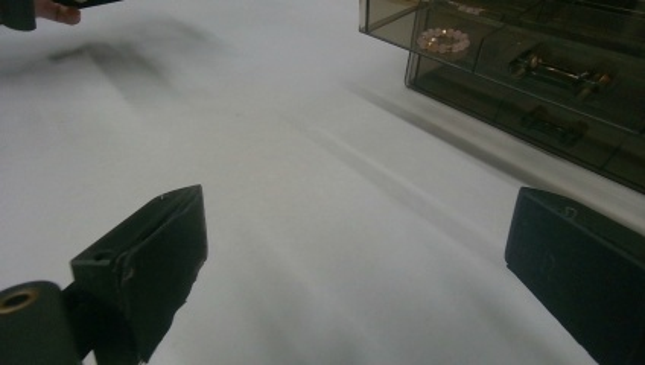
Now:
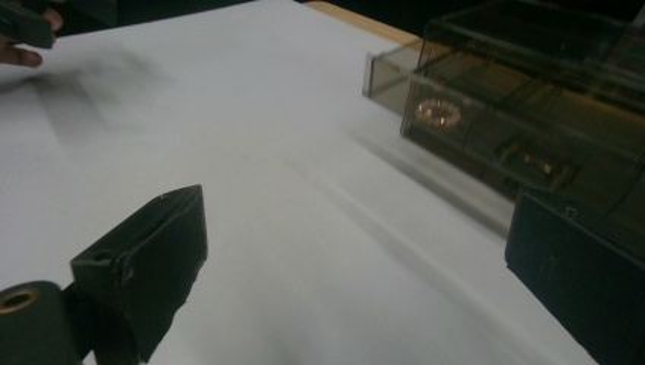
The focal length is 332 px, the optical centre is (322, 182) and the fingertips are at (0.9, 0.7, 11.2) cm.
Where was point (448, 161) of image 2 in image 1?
[457, 111]
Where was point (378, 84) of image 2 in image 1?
[376, 19]
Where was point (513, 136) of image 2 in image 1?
[531, 49]
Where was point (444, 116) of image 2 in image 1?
[451, 43]
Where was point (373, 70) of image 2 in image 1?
[369, 2]
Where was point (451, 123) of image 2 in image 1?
[458, 49]
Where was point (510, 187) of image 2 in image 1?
[528, 127]
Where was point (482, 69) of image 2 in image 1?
out of view
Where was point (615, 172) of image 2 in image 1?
out of view
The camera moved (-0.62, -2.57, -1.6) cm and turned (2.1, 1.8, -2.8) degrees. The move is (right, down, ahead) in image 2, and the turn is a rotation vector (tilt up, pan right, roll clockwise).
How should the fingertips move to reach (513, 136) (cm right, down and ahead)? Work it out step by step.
Match in image 1: (531, 49)
Lens distortion: small
With the camera's turn undone = (531, 49) rotated by (-2.1, -1.8, 2.8) degrees = (520, 75)
Disparity in y = 75 - 136 = -61 px
Pixels from centre = 75 - 182 = -107 px
Depth = (focal length * move down - pixels from centre * move ahead) / disparity = (332 * (-2.57) - (-107) * (-1.6)) / (-61) = (-853.24 - 171.2) / (-61) = -1024.44 / (-61) = 16.8 cm
Right of the camera = (x - centre x) * depth / focal length = (513 - 322) * 16.8 / 332 = 9.7 cm
Down from the camera = (y - centre y) * depth / focal length = (136 - 182) * 16.8 / 332 = -2.3 cm
Offset = (right, down, depth) - fingertips = (9.7, -2.3, 16.8) - (0.9, 0.7, 11.2) = (8.8, -3.0, 5.6) cm
Between the fingers? no
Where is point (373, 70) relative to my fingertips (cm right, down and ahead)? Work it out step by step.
Match in image 1: (369, 2)
Lens distortion: small
With the camera's turn undone = (369, 2) rotated by (-2.1, -1.8, 2.8) degrees = (366, 20)
Disparity in y = 20 - 70 = -50 px
Pixels from centre = 20 - 182 = -162 px
Depth = (focal length * move down - pixels from centre * move ahead) / disparity = (332 * (-2.57) - (-162) * (-1.6)) / (-50) = (-853.24 - 259.2) / (-50) = -1112.44 / (-50) = 22.2 cm
Right of the camera = (x - centre x) * depth / focal length = (373 - 322) * 22.2 / 332 = 3.4 cm
Down from the camera = (y - centre y) * depth / focal length = (70 - 182) * 22.2 / 332 = -7.5 cm
Offset = (right, down, depth) - fingertips = (3.4, -7.5, 22.2) - (0.9, 0.7, 11.2) = (2.5, -8.2, 11.0) cm
Between the fingers? no
